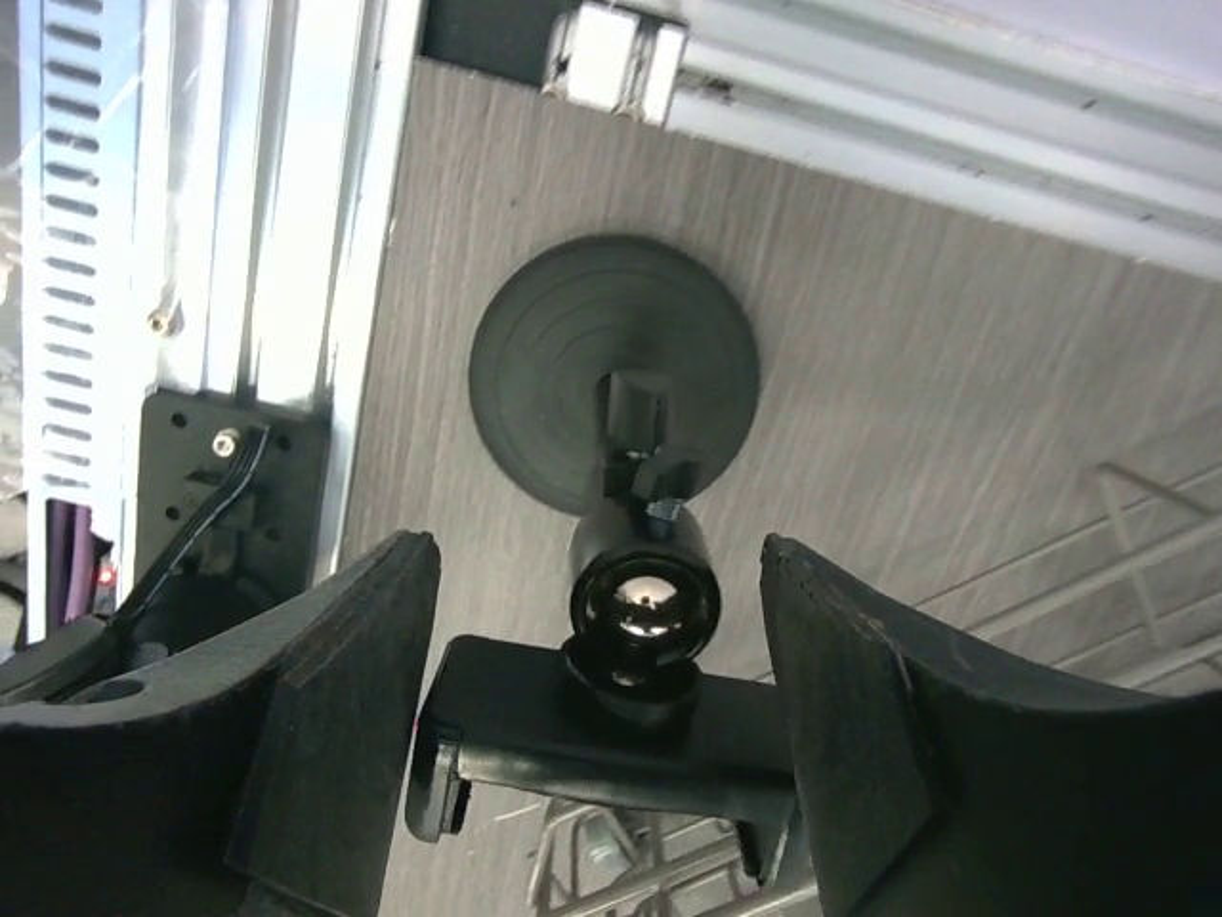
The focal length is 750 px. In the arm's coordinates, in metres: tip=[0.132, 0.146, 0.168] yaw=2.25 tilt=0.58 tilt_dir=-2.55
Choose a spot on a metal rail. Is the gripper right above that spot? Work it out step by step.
Metal rail: at (230, 289)
Going straight down, the gripper lands at: (596, 554)
Offset right in the picture ≈ -0.131 m
Offset up in the picture ≈ 0.042 m
Picture right, in the arm's axes = (cos(yaw), sin(yaw)) = (cos(2.25), sin(2.25)) = (-0.628, 0.778)
Picture up, in the arm's axes = (-sin(yaw), cos(yaw)) = (-0.778, -0.628)
Move = offset right · picture right + offset up · picture up = -0.131 · (-0.628, 0.778) + 0.042 · (-0.778, -0.628) = (0.050, -0.128) m
Goal = tip + move = (0.132, 0.146) + (0.050, -0.128) = (0.182, 0.018) m
Distance to move = √(0.050² + (-0.128)²) = 0.137 m
Lined up (within 0.02 m)? 0.137 ≥ 0.02, so no
